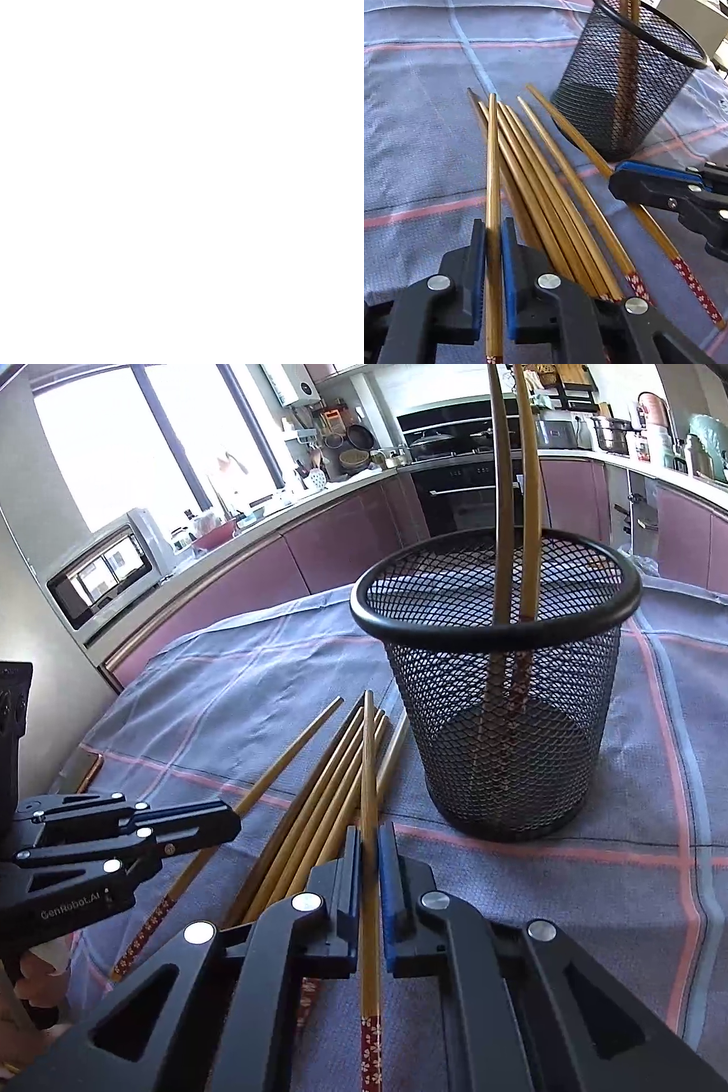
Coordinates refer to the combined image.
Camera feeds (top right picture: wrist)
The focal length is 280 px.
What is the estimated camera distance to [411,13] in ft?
0.686

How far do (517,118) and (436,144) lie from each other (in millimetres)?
59

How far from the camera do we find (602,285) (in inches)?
5.14

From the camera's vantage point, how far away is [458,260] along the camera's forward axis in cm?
9.1

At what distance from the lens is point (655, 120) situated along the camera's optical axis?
0.183 metres

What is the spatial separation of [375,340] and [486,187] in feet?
0.340

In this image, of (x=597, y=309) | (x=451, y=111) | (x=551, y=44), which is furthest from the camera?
(x=551, y=44)

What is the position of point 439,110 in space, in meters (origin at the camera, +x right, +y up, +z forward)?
(-0.068, 0.046, 0.168)

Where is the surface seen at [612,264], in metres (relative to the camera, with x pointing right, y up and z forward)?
(0.039, -0.047, 0.154)

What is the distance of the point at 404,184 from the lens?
0.436 feet

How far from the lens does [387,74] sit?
0.545ft

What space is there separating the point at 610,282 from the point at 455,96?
0.498 feet

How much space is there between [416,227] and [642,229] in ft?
0.443

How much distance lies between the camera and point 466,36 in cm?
22.5

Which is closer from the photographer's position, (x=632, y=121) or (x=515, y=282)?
(x=515, y=282)

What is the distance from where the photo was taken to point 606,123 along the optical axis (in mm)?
179

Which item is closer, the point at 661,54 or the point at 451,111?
the point at 661,54
